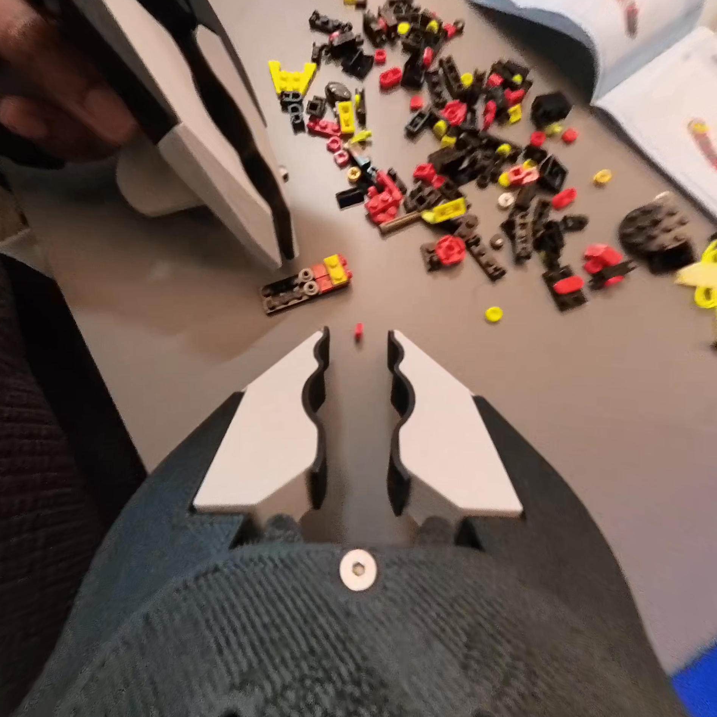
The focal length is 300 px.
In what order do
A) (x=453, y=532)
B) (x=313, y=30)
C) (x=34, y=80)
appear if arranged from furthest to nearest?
(x=313, y=30) > (x=34, y=80) > (x=453, y=532)

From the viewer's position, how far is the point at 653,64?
203 mm

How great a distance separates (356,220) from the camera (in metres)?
0.18

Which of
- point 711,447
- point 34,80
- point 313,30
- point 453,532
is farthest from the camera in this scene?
point 313,30

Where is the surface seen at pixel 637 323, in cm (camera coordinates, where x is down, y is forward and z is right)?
(-2.0, 17.3, 15.8)

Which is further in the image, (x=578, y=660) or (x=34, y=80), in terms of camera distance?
(x=34, y=80)

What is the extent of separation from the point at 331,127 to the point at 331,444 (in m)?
0.19

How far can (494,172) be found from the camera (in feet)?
0.61

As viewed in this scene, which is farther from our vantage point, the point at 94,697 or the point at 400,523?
the point at 400,523

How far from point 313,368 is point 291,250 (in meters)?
0.09

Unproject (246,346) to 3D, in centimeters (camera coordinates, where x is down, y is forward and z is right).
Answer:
(-0.7, 16.8, -6.2)

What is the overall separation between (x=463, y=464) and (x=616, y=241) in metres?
0.20

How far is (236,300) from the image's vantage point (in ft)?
0.57

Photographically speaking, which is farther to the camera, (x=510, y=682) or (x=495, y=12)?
(x=495, y=12)

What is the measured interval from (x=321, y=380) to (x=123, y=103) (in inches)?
4.66

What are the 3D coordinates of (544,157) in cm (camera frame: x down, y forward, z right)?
(-12.3, 18.7, 11.4)

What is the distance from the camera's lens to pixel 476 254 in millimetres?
177

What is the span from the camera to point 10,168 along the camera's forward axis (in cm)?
18.5

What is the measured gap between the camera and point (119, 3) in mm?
99

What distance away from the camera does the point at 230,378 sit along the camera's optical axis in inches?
6.48

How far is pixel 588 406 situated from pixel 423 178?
0.16 m

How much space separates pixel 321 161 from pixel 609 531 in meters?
0.26

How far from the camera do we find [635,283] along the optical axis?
178 mm
